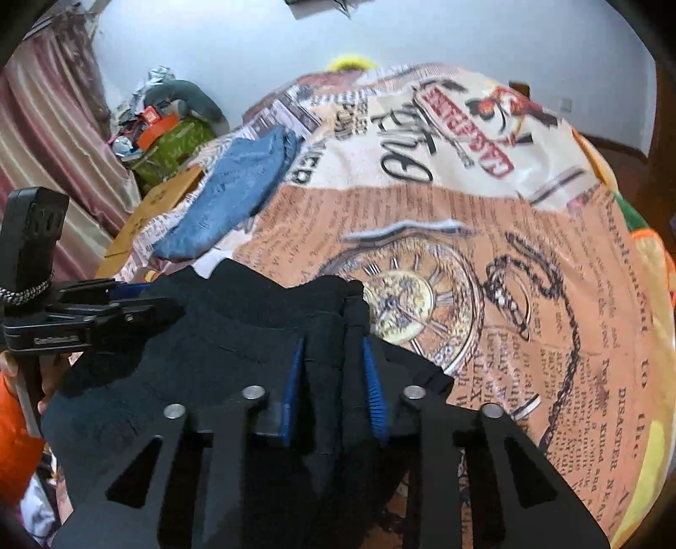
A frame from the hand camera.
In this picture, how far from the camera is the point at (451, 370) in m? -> Roughly 0.129 metres
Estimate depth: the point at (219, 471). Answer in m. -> Roughly 0.045 metres
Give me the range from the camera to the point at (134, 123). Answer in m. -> Roughly 1.169 metres
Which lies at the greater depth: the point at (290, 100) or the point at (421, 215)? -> The point at (290, 100)
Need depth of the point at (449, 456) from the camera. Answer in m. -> Roughly 0.050 metres
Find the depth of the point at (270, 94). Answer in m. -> Roughly 0.596 metres
